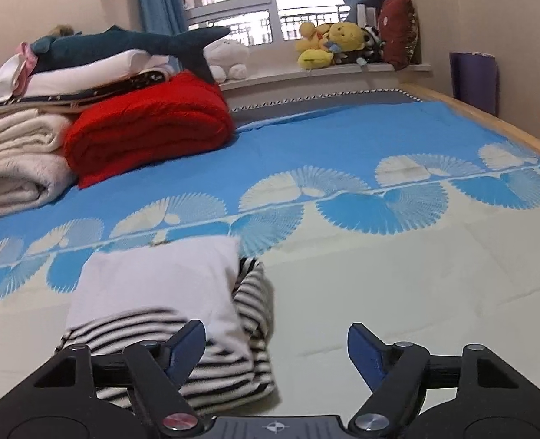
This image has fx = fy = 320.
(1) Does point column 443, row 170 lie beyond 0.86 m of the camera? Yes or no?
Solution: no
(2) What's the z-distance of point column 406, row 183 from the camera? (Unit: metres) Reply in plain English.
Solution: Looks like 0.632 m.
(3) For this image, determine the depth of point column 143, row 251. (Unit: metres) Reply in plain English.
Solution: About 0.418 m.
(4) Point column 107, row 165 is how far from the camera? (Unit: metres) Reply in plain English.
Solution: Maybe 0.994 m.
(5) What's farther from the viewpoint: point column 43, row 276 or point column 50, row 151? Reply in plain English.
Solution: It would be point column 50, row 151.
